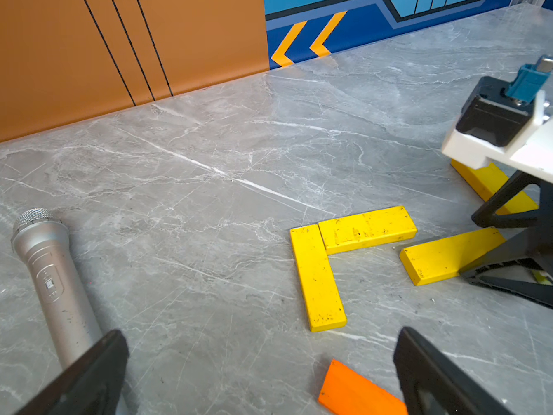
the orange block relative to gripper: 7.1 cm to the right; 12.6 cm down; 4.4 cm forward
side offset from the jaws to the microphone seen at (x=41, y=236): 22.4 cm to the left
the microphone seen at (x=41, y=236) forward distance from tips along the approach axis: 16.7 cm
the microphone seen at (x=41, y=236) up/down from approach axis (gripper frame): 8.2 cm down
